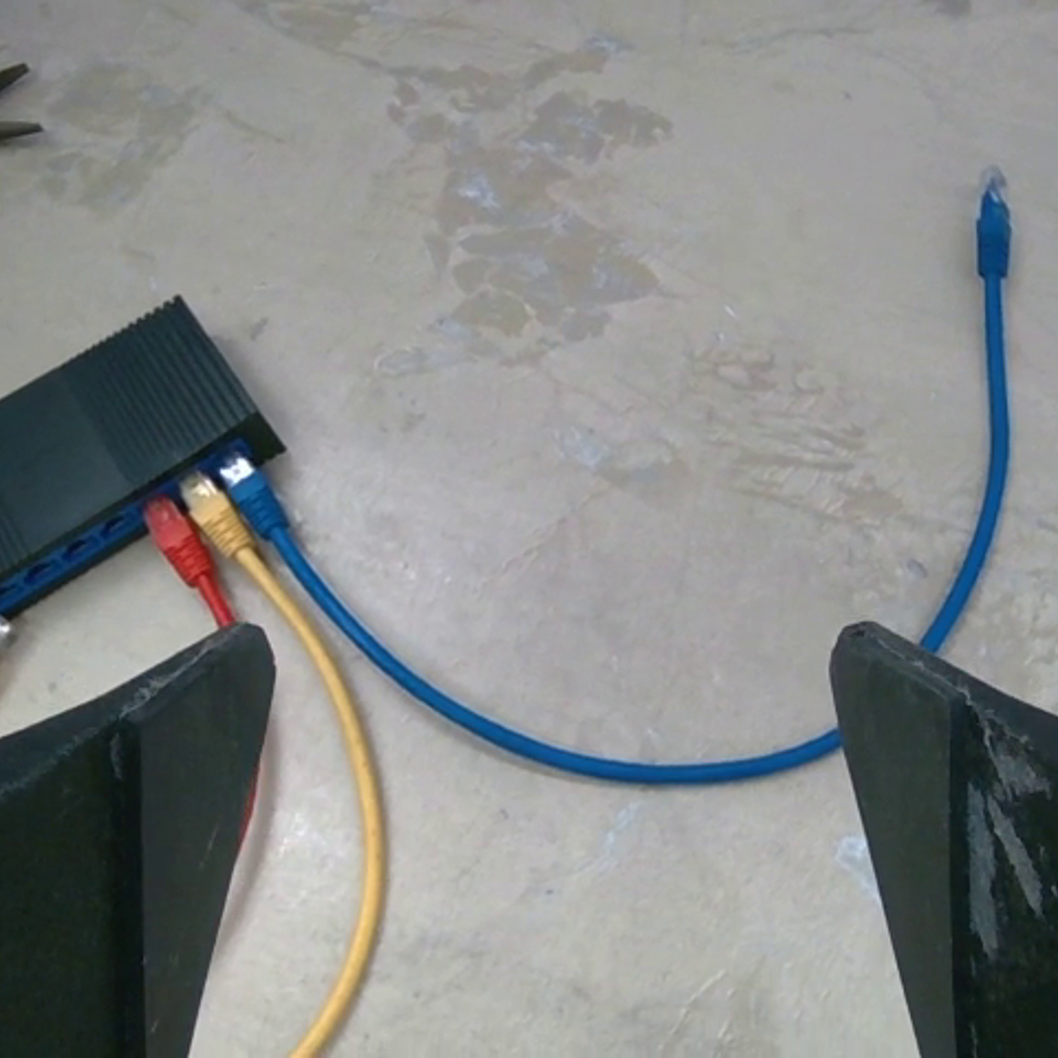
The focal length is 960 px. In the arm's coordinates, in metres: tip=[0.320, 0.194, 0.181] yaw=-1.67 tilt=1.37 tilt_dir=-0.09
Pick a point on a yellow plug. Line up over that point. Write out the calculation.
Yellow plug: pixel (210, 505)
Going straight down, the gripper lands at: (597, 913)
Offset right in the image ≈ -0.127 m
Offset up in the image ≈ 0.128 m
Image right, in the arm's axes = (cos(yaw), sin(yaw)) = (cos(-1.67), sin(-1.67)) = (-0.099, -0.995)
Image up, in the arm's axes = (-sin(yaw), cos(yaw)) = (0.995, -0.099)
Move = offset right × image right + offset up × image up = -0.127 × (-0.099, -0.995) + 0.128 × (0.995, -0.099) = (0.140, 0.114) m
Goal = tip + move = (0.320, 0.194) + (0.140, 0.114) = (0.460, 0.308) m
Distance to move = √(0.140² + 0.114²) = 0.181 m
Lined up already (within 0.02 m)? 0.181 ≥ 0.02, so no
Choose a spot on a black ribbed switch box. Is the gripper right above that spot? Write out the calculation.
Black ribbed switch box: pixel (3, 505)
Going straight down, the gripper lands at: (597, 913)
Offset right in the image ≈ -0.196 m
Offset up in the image ≈ 0.125 m
Image right, in the arm's axes = (cos(yaw), sin(yaw)) = (cos(-1.67), sin(-1.67)) = (-0.099, -0.995)
Image up, in the arm's axes = (-sin(yaw), cos(yaw)) = (0.995, -0.099)
Move = offset right × image right + offset up × image up = -0.196 × (-0.099, -0.995) + 0.125 × (0.995, -0.099) = (0.144, 0.183) m
Goal = tip + move = (0.320, 0.194) + (0.144, 0.183) = (0.464, 0.377) m
Distance to move = √(0.144² + 0.183²) = 0.233 m
Lined up (within 0.02 m)? 0.233 ≥ 0.02, so no
